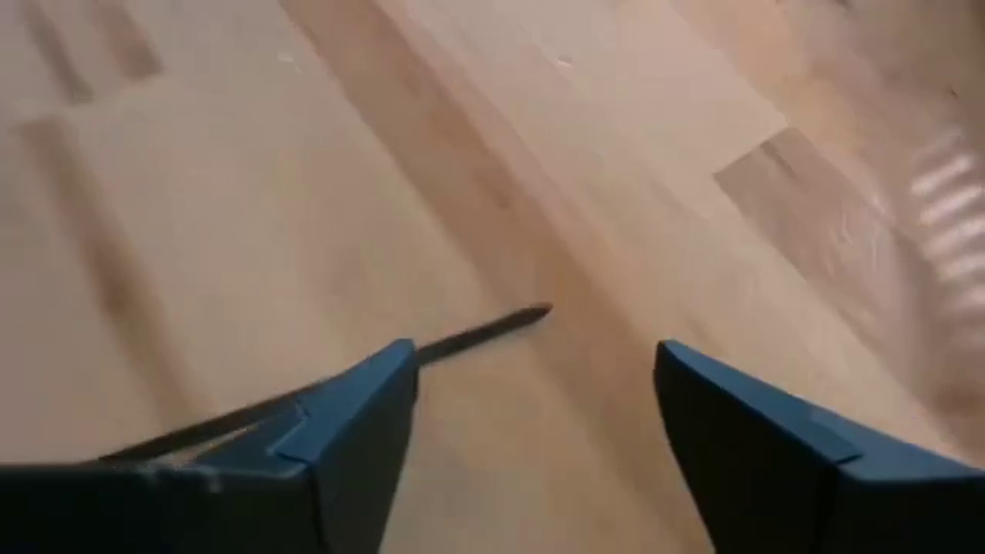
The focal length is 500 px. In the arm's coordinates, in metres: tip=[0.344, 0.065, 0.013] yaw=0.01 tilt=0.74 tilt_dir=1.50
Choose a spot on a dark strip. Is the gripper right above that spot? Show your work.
Dark strip: at (453, 345)
Going straight down, the gripper lands at: (522, 386)
Gap right in the image: about -0.020 m
Gap up in the image: about 0.011 m
Image right, in the arm's axes = (cos(yaw), sin(yaw)) = (cos(0.01), sin(0.01)) = (1.000, 0.010)
Image up, in the arm's axes = (-sin(yaw), cos(yaw)) = (-0.010, 1.000)
Move = gap right * image right + gap up * image up = -0.020 * (1.000, 0.010) + 0.011 * (-0.010, 1.000) = (-0.020, 0.011) m
Target = tip + move = (0.344, 0.065) + (-0.020, 0.011) = (0.324, 0.076) m
Length of the move = sqrt((-0.020)^2 + 0.011^2) = 0.023 m
Lined up (within 0.02 m)? 0.023 >= 0.02, so no
